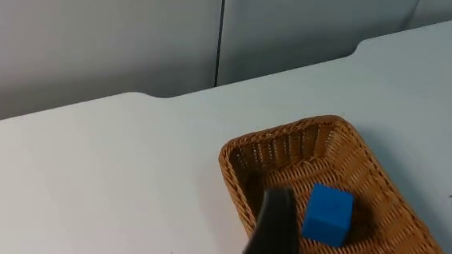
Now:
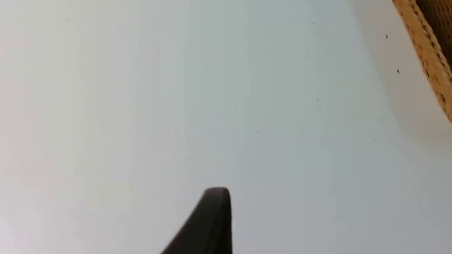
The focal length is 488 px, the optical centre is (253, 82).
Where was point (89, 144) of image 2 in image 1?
out of view
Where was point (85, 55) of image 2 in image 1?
out of view
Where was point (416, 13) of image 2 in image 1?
hidden
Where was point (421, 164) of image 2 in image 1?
out of view
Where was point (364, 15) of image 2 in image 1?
[219, 229]
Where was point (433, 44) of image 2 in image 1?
out of view
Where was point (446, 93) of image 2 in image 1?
out of view
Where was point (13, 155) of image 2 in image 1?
out of view
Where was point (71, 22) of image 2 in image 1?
out of view
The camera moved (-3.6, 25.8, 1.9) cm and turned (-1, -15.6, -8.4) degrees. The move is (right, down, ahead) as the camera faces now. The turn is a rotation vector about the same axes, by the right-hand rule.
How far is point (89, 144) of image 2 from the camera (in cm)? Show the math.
In image 1: out of view, so can't triangulate
Estimated depth ≈ 46.4 cm
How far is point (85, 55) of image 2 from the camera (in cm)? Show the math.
In image 1: out of view, so can't triangulate
Estimated depth ≈ 54.1 cm
